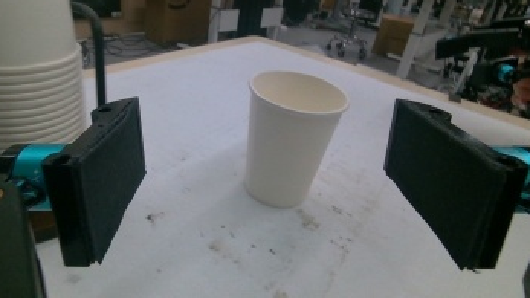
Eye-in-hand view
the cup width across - 2 in
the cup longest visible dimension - 4 in
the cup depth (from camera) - 9 in
